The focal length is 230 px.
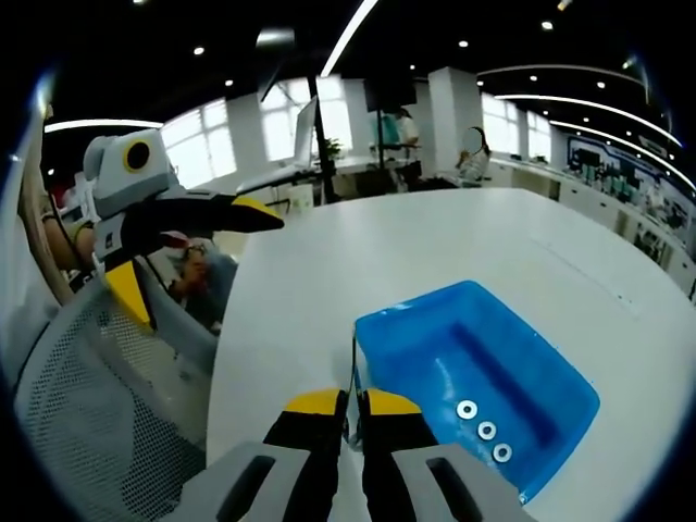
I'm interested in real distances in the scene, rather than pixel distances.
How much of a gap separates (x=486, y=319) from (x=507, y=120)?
6.03m

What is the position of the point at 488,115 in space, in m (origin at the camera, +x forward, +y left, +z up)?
(3.340, -2.969, 3.529)

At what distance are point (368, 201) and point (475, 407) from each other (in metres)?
0.62

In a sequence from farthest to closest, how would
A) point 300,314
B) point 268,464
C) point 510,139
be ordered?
point 510,139, point 300,314, point 268,464

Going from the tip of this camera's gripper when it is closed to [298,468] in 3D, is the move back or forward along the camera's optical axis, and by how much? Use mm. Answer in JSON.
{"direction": "back", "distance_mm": 81}

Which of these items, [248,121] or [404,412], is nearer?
[404,412]

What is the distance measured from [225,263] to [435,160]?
4405mm

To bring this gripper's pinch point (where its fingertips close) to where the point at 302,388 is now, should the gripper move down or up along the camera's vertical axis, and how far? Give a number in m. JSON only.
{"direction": "down", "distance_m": 0.033}

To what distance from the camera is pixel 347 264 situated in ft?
1.16

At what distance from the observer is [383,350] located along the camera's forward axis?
0.605 feet

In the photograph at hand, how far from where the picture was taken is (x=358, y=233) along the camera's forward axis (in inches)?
17.92

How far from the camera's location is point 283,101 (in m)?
3.04

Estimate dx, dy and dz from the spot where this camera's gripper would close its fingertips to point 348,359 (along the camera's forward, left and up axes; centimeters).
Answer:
(7.9, 0.6, -1.3)

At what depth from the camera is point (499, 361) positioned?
0.530 feet

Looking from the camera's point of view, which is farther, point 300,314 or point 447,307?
point 300,314

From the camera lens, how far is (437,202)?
60.3 cm

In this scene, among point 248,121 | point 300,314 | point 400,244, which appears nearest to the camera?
point 300,314

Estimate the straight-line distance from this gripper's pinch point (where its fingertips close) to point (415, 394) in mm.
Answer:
67

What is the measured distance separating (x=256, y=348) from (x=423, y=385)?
0.563ft

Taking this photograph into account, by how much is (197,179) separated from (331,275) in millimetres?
4478

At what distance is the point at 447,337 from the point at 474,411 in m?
0.08

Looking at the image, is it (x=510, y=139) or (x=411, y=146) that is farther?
(x=510, y=139)

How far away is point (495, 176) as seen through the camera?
2.48 m

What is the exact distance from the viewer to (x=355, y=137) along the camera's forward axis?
12.057 feet

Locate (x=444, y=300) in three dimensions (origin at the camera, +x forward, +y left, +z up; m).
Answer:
(0.192, -0.083, -0.019)

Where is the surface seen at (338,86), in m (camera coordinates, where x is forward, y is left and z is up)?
(3.099, 0.225, 3.525)

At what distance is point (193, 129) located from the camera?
2774 millimetres
